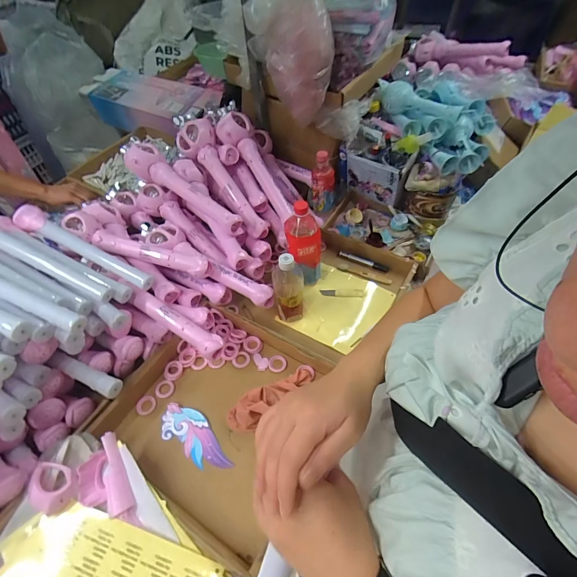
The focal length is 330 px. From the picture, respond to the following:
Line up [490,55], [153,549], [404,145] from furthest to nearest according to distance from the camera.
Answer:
[490,55], [404,145], [153,549]

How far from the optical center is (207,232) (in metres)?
0.86

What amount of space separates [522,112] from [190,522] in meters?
1.49

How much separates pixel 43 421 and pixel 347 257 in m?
0.73

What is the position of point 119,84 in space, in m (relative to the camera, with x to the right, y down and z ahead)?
(-0.615, -0.741, 1.205)

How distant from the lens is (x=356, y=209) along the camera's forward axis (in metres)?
0.94

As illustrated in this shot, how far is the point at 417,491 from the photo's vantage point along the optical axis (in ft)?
0.83

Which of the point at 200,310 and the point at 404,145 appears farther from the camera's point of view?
the point at 404,145

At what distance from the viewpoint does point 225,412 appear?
645 mm

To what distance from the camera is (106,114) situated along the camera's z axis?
1.25 m

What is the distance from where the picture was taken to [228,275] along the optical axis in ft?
2.35

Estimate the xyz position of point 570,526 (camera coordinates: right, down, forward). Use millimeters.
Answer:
(122, 103, 143)

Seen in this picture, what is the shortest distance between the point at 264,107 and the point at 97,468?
900 mm

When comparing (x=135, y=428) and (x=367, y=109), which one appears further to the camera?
(x=367, y=109)

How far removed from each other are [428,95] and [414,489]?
1.18m

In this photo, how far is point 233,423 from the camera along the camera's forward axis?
629 mm

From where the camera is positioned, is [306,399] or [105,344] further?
[105,344]

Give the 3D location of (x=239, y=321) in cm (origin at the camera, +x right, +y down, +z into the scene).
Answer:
(-10.9, 7.3, 73.8)

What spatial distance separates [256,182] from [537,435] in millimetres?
775

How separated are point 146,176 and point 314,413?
2.398ft

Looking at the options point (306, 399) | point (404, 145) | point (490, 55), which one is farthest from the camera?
point (490, 55)

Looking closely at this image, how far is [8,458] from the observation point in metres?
0.56

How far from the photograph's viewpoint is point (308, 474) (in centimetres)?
26.2
